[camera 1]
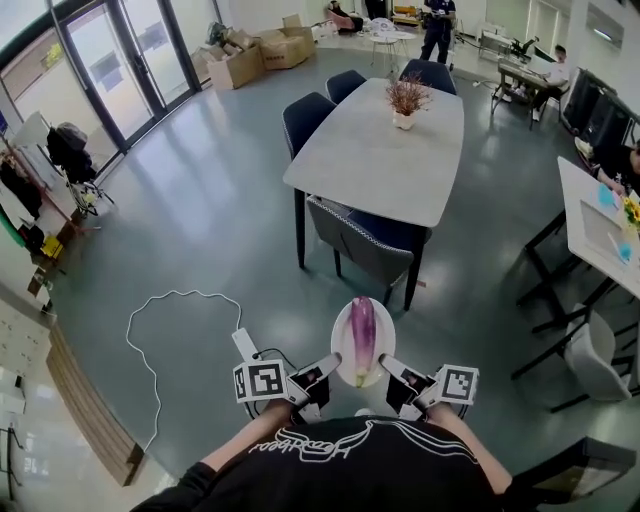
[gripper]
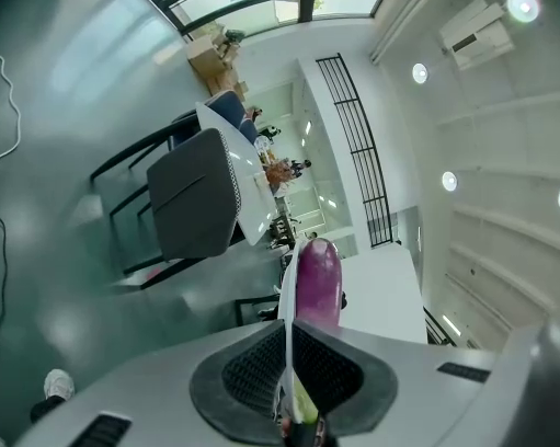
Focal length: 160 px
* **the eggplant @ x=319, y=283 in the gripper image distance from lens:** 0.14m
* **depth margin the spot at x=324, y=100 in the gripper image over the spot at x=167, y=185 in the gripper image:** 3.52m
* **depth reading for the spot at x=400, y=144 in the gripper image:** 4.15m
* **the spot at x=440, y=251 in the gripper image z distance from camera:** 4.65m
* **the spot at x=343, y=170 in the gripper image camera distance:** 4.49m
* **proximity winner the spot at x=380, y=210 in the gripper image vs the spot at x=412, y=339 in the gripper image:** The spot at x=412, y=339 in the gripper image
